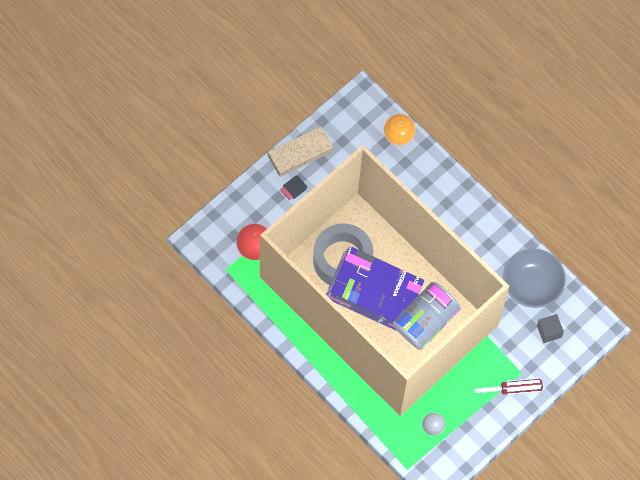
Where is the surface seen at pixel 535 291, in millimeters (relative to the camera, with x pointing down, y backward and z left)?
(97, -5089, -408)

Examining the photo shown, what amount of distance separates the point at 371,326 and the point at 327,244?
17.8 centimetres

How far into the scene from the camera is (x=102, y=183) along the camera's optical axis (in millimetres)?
5852

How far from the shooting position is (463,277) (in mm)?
5003

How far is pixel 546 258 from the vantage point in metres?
5.095

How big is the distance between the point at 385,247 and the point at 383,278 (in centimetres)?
14.3

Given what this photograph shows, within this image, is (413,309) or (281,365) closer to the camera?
(413,309)

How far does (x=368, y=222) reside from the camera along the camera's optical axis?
201.86 inches

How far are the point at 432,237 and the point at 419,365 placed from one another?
29.4cm

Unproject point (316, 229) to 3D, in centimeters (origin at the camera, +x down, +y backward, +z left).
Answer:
(-2.0, -511.5, 0.7)

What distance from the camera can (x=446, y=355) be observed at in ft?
16.066

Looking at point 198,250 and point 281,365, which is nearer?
point 198,250

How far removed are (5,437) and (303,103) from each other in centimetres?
99.2

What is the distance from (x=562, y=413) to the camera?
224.27 inches

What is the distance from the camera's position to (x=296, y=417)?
223.48 inches

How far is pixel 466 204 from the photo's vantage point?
16.904 feet

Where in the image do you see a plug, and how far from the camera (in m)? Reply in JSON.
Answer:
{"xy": [293, 188], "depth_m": 5.142}

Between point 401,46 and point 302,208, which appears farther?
point 401,46
